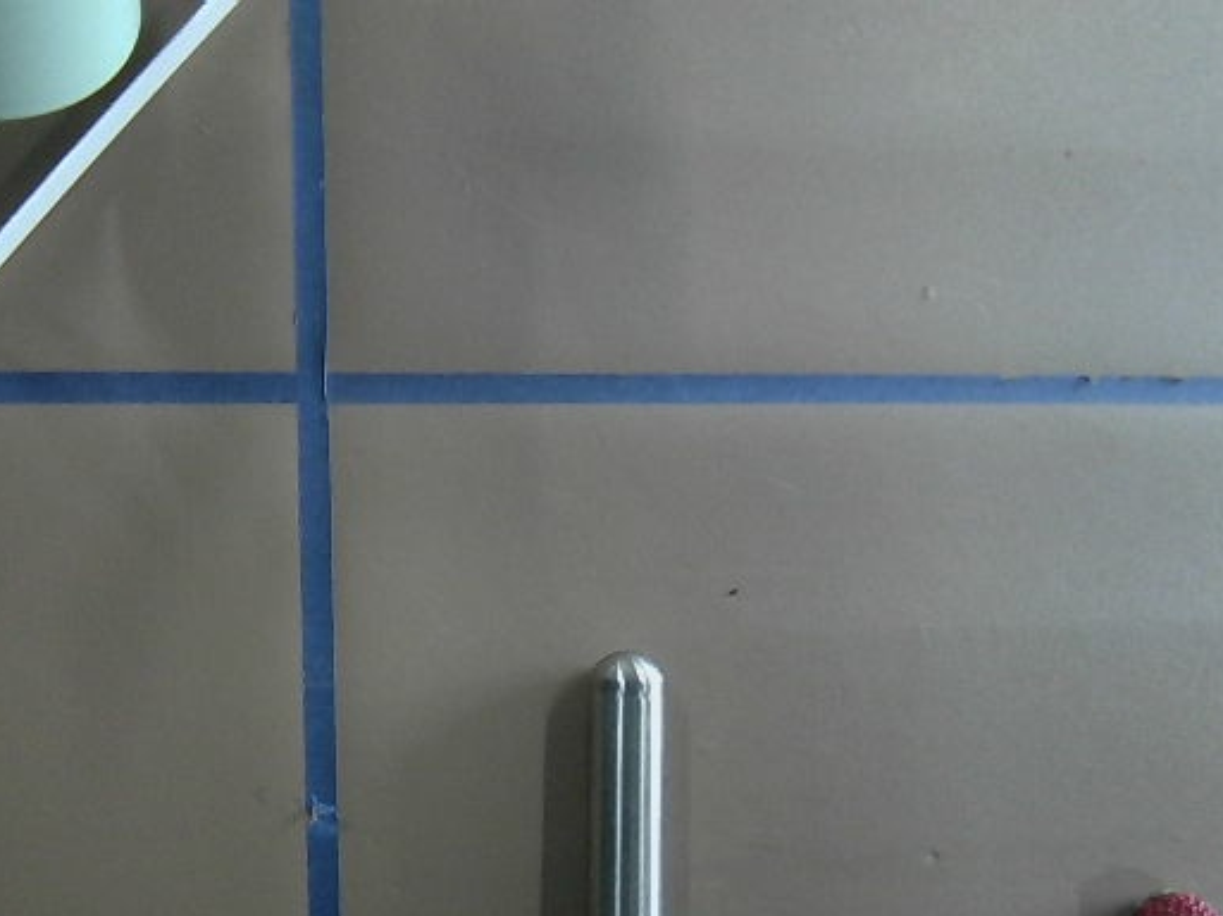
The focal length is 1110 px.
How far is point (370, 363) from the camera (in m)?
0.35
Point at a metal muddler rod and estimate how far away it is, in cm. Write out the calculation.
Location: (628, 681)
Edges: (594, 898), (661, 898)
Size in the image = 661 - 594 = 67 px
True size: about 2.1 cm
Depth = focal length * true size / size in the image = 1110 * 2.1 / 67 = 34.8 cm
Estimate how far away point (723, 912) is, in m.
0.37
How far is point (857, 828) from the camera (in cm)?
37.3
